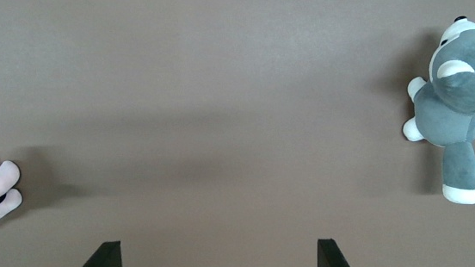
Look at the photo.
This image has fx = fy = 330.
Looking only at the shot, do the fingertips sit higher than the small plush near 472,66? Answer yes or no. No
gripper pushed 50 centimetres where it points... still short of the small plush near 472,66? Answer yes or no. No
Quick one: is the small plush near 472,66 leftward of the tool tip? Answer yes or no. No
